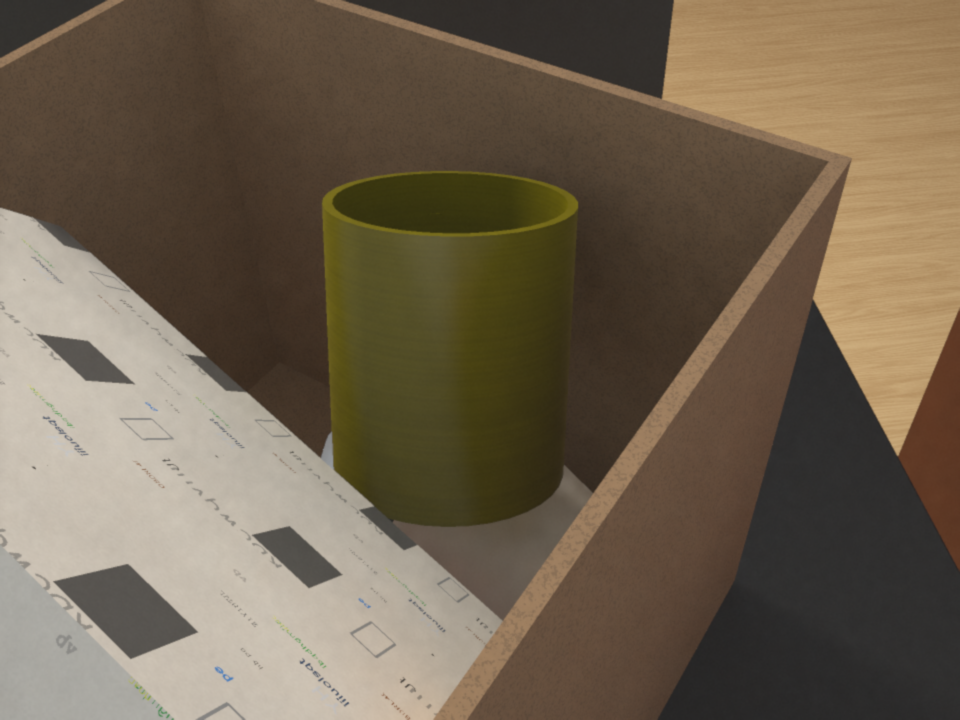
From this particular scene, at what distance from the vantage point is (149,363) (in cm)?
29.0

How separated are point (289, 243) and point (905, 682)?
0.322 metres

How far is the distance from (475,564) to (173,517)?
0.179m

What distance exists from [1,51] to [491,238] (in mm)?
629

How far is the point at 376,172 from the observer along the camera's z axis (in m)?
0.419

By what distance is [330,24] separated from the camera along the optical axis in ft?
1.254

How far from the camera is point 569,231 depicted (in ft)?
1.028

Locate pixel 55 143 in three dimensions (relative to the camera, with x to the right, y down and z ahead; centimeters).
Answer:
(-15.3, -7.8, 38.0)

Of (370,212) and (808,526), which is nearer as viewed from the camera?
(370,212)

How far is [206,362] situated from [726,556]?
21.0 centimetres

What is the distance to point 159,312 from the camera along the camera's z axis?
1.516ft

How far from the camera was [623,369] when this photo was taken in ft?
1.343

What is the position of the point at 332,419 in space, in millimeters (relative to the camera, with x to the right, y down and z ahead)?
(-48, 19, 344)

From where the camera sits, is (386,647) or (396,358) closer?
(386,647)

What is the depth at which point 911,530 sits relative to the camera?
47.9 cm

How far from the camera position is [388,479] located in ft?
1.065

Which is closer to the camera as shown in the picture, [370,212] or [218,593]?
[218,593]
